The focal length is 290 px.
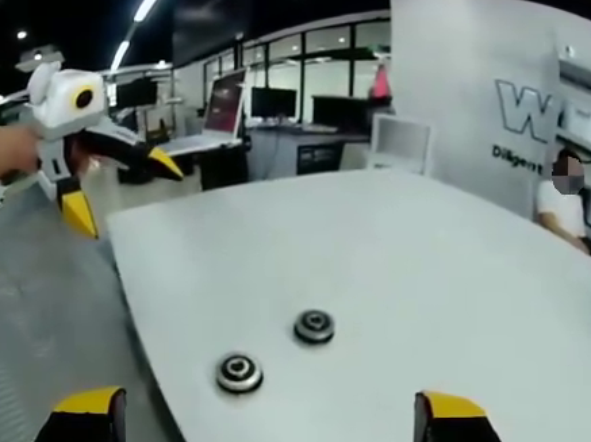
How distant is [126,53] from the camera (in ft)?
11.731

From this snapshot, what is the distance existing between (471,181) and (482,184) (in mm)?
108

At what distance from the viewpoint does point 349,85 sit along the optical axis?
3521mm

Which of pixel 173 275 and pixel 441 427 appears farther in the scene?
pixel 173 275

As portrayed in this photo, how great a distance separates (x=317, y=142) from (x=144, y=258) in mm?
2090

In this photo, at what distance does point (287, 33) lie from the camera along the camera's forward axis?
12.350ft

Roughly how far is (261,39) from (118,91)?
8.373 ft

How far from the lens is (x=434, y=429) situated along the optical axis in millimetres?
68

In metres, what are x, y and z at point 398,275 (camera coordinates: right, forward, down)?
(0.161, 0.420, 0.081)

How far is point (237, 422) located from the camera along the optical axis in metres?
0.188

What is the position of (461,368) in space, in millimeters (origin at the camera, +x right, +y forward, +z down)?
(191, 250, 156)

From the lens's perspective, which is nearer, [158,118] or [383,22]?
[383,22]

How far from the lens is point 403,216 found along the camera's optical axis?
663 mm

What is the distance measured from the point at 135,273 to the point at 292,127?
2.420 metres

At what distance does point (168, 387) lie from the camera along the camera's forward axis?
0.688 ft

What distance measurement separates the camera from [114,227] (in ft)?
1.683

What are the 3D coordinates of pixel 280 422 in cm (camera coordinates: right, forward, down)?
(-0.9, 19.3, 16.5)

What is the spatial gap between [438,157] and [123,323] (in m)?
2.705

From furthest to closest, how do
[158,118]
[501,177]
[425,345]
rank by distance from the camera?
[158,118] → [501,177] → [425,345]

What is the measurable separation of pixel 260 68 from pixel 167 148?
173.32 inches

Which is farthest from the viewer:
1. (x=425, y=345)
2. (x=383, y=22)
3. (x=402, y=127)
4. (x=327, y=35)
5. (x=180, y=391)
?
(x=327, y=35)

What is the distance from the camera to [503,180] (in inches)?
79.20

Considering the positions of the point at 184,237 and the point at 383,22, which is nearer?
the point at 184,237
